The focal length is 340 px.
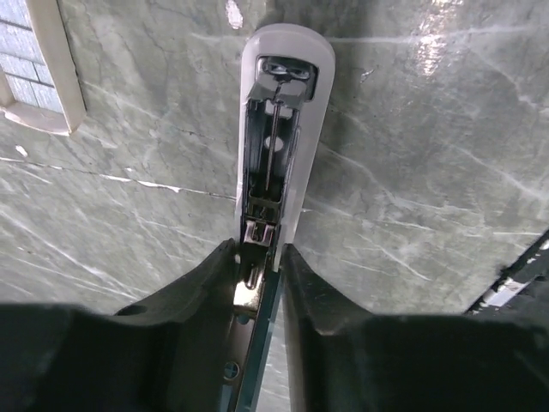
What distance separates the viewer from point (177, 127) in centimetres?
14.2

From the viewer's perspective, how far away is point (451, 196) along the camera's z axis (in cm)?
13.9

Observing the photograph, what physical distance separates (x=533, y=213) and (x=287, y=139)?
0.109m

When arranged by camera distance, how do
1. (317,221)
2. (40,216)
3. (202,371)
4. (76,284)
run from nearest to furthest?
(202,371), (317,221), (40,216), (76,284)

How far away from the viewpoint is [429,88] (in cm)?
10.9

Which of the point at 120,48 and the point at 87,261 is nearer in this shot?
the point at 120,48

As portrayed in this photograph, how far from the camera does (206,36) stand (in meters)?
0.111

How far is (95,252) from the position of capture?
24.3cm

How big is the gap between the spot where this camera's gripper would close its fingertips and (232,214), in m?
0.035

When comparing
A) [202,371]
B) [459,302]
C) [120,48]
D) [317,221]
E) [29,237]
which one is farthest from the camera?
[29,237]

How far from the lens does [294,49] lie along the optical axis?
10.0 cm

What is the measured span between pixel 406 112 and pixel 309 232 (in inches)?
3.13

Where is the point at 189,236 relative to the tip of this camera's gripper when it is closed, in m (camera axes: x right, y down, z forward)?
(-0.045, -0.001, 0.052)

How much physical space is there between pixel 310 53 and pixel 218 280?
0.073 meters

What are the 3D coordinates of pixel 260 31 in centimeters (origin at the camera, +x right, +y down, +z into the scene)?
(-0.4, -5.3, 10.1)

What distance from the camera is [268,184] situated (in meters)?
0.119

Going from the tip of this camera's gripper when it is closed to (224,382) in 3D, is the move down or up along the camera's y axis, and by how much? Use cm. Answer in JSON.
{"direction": "down", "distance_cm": 4.4}

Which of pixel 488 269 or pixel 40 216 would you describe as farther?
pixel 40 216

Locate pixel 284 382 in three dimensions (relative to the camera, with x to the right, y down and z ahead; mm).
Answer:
(13, 199, 381)

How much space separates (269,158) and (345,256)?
9.4 centimetres

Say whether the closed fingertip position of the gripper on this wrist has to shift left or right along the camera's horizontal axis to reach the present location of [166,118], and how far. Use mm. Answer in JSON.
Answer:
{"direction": "left", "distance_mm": 39}

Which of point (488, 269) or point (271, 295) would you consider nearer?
point (271, 295)

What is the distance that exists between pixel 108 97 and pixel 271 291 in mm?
106

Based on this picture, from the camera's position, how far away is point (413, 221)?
6.06 inches

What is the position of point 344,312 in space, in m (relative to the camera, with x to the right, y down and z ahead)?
(0.015, 0.023, 0.073)

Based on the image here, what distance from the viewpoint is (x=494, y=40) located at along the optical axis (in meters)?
0.095

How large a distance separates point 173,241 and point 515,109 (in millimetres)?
181
